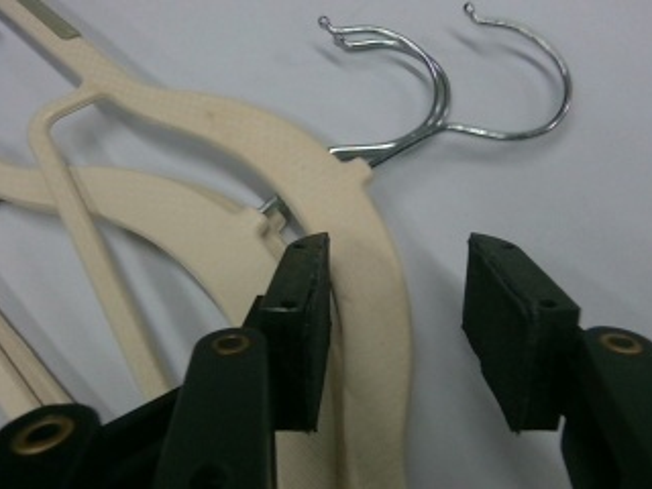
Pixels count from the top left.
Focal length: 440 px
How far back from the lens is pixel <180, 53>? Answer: 16.5 centimetres
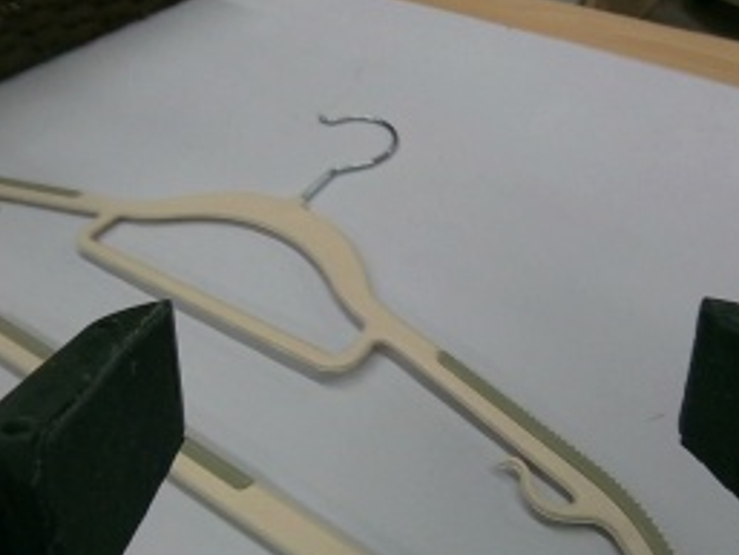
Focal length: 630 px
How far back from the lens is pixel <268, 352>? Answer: 23.7 centimetres
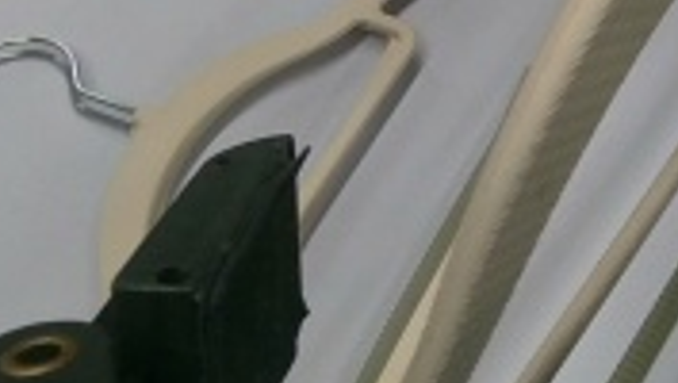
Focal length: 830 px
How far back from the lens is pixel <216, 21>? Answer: 33.3 centimetres
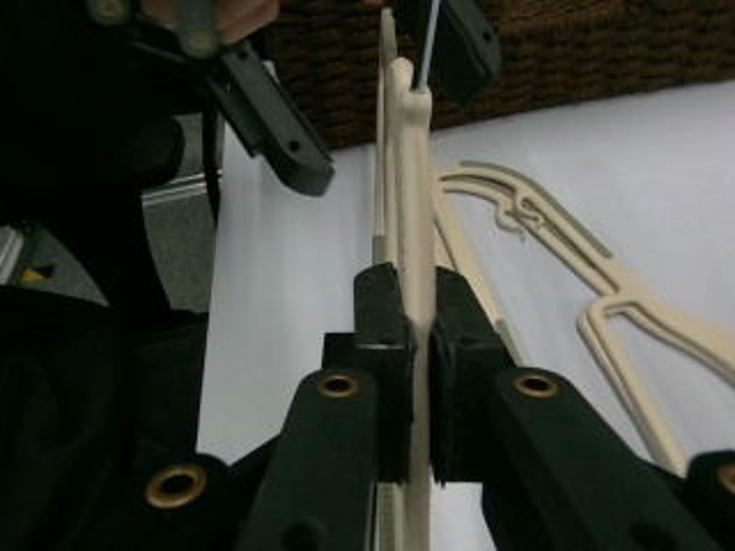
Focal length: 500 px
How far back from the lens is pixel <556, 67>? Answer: 34.9 centimetres
